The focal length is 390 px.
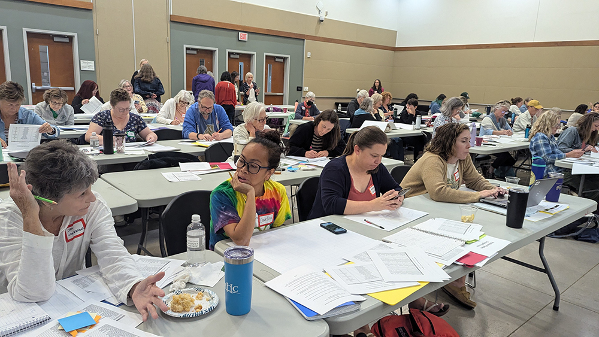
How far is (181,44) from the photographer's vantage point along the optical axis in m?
9.78

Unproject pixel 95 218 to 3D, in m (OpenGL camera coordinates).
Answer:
(-0.73, -0.18, -1.41)

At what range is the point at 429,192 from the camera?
2.55 metres

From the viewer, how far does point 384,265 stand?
1.50m

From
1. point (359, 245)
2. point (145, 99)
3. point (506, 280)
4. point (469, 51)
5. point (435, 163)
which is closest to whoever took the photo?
point (359, 245)

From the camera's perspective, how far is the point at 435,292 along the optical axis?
8.39ft

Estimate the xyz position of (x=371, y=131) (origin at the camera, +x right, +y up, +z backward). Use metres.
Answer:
(0.43, 0.22, -2.34)

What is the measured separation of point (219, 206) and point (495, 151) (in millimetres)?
4525

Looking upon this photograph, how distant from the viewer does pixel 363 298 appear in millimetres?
1268

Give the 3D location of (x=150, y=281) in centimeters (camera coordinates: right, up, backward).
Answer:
(-45, -34, -118)

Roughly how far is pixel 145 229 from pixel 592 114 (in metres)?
5.35

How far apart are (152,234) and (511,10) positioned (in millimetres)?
12062

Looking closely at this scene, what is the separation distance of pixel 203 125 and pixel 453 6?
11.0m

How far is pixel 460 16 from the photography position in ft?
40.9

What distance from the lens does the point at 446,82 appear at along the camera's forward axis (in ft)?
43.2

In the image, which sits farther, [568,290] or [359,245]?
[568,290]

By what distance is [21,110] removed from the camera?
3.89 metres

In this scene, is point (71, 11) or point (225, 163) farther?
point (71, 11)

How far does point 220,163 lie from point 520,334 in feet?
8.04

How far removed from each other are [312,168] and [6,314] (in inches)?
100

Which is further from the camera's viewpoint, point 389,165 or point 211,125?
point 211,125

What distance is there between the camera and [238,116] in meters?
9.21

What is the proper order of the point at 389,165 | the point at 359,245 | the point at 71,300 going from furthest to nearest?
the point at 389,165, the point at 359,245, the point at 71,300
